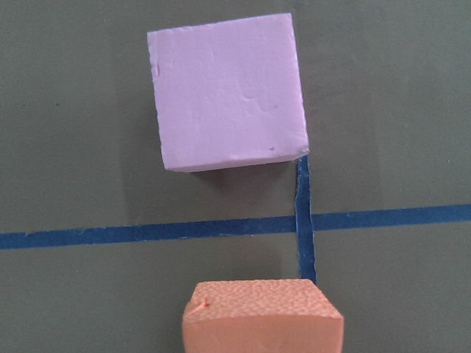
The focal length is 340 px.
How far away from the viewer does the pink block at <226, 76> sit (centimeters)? 14.5 cm.
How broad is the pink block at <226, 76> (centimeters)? 6.1 cm.
